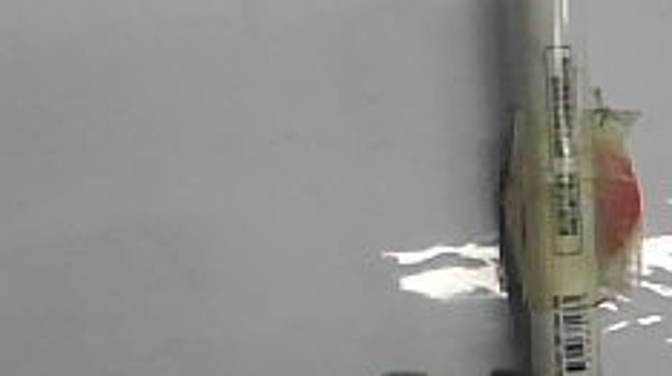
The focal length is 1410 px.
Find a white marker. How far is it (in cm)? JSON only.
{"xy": [552, 139], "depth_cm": 29.2}
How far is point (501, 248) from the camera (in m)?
0.315
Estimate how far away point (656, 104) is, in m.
0.322
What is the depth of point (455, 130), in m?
0.315
